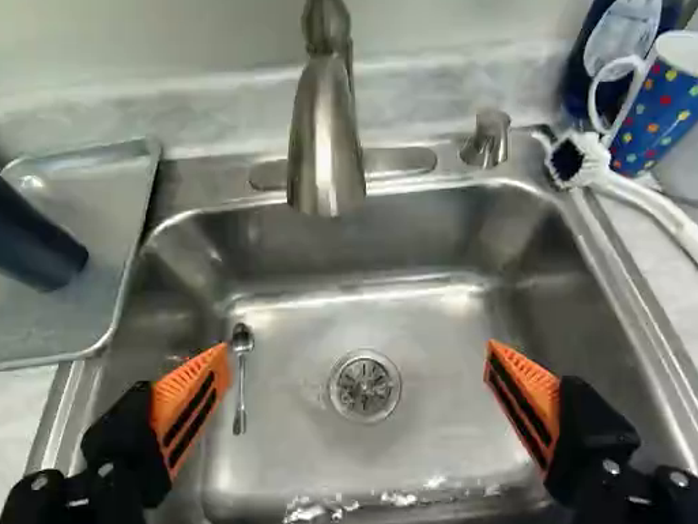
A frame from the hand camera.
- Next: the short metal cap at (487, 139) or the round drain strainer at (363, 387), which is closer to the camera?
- That's the short metal cap.
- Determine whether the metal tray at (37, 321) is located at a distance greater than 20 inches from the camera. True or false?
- false
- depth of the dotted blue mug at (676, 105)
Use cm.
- The dotted blue mug at (676, 105) sits about 32.7 centimetres away.
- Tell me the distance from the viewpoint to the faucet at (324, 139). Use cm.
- Somewhere near 19.7 centimetres.
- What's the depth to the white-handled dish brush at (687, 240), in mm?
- Looks like 353 millimetres.
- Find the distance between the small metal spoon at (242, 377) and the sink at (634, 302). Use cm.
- 53.4 centimetres or so.
